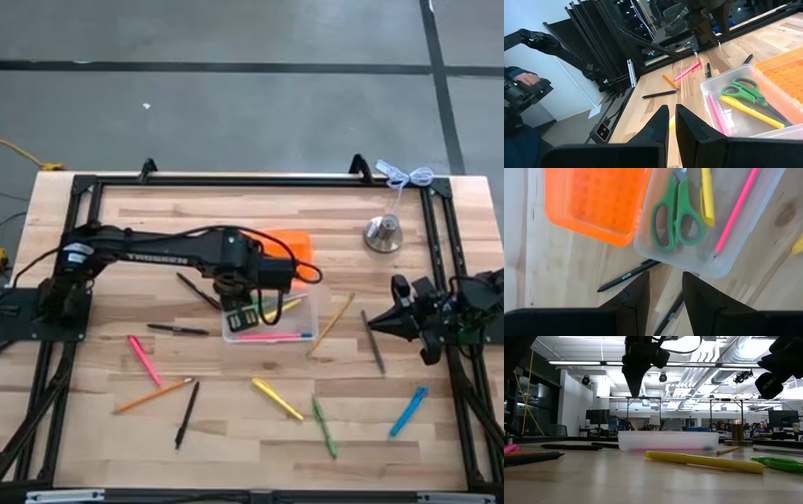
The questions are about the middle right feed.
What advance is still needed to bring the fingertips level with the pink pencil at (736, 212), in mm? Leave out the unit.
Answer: 109
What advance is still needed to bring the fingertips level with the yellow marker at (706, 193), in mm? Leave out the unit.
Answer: 108
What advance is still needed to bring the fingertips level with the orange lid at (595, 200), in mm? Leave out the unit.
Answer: 145
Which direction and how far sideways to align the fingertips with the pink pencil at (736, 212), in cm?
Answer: right: 9.8
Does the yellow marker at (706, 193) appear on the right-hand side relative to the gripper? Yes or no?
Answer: Yes.
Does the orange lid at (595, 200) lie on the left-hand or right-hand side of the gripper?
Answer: left
